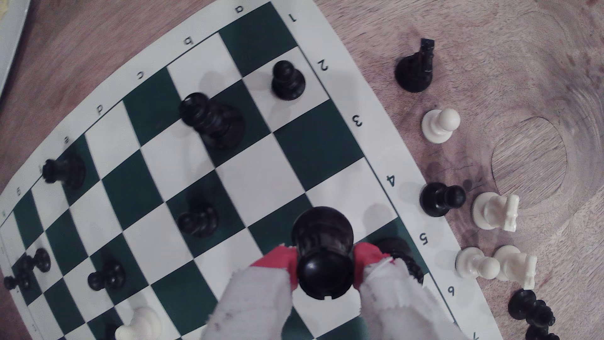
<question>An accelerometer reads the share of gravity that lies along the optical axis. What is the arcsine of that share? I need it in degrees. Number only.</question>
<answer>84</answer>
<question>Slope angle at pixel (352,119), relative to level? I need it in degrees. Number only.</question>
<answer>1</answer>
